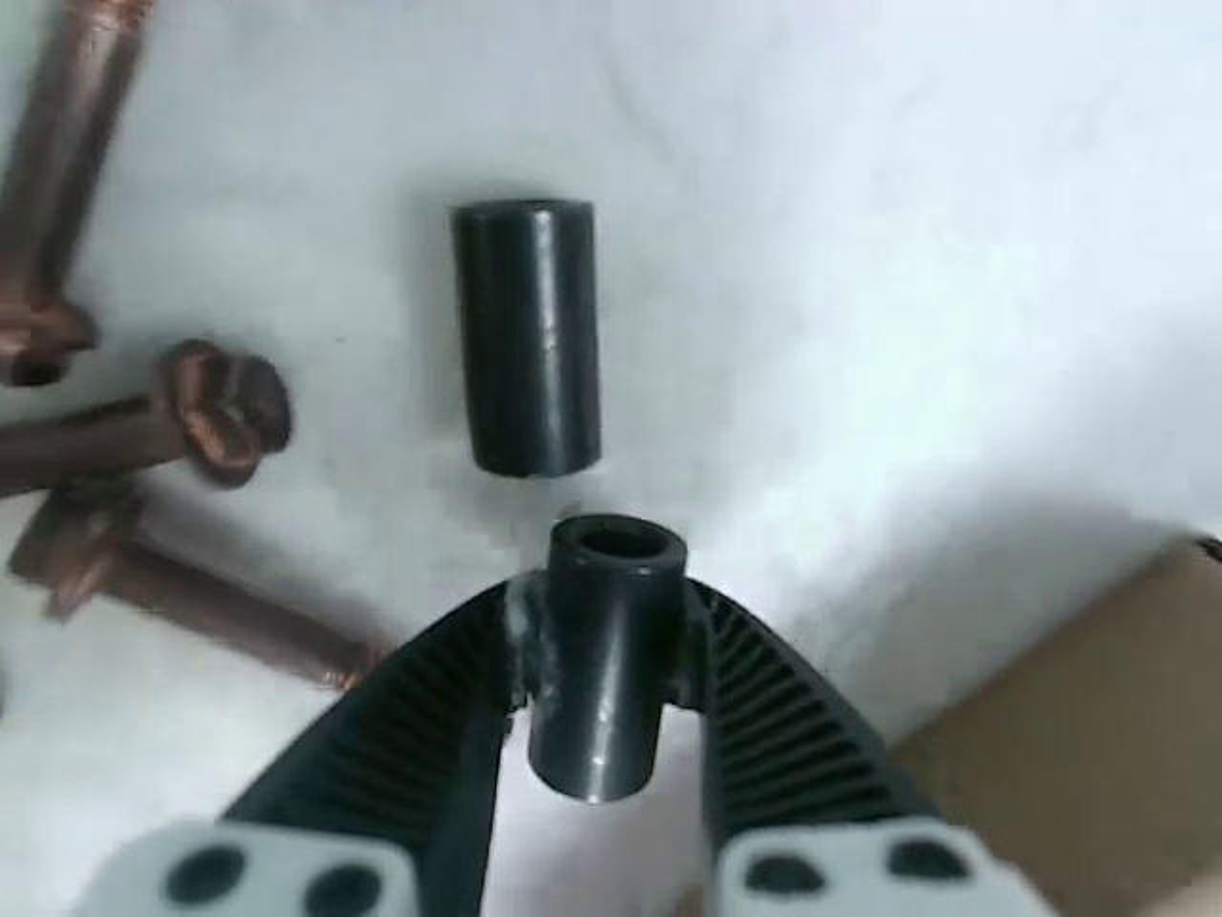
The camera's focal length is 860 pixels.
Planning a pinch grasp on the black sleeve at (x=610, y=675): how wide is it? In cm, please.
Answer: About 2.2 centimetres.
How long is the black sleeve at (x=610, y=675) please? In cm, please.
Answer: About 4.0 centimetres.
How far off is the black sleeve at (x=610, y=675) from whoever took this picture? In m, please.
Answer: About 0.114 metres.
